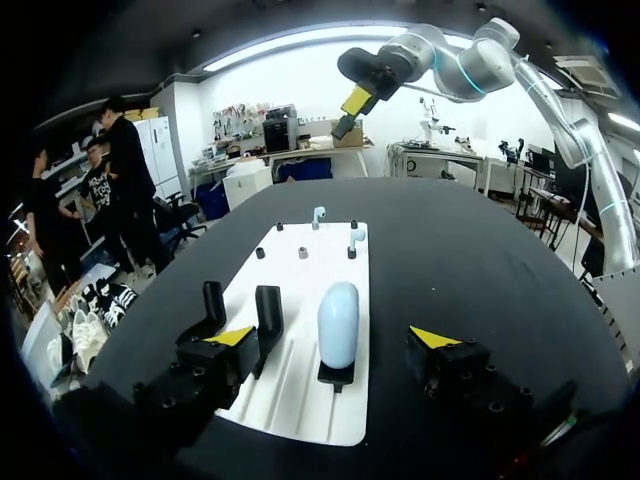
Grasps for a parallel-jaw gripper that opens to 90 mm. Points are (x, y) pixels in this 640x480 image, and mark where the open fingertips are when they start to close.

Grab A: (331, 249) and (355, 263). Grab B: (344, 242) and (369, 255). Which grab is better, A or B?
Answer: B

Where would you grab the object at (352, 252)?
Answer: [[337, 243], [375, 257]]

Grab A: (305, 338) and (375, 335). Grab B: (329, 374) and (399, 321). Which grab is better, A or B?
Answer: A

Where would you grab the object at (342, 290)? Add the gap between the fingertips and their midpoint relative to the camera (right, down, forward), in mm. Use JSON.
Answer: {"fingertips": [[305, 339], [375, 340]], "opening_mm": 46, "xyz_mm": [4, 58, 130]}

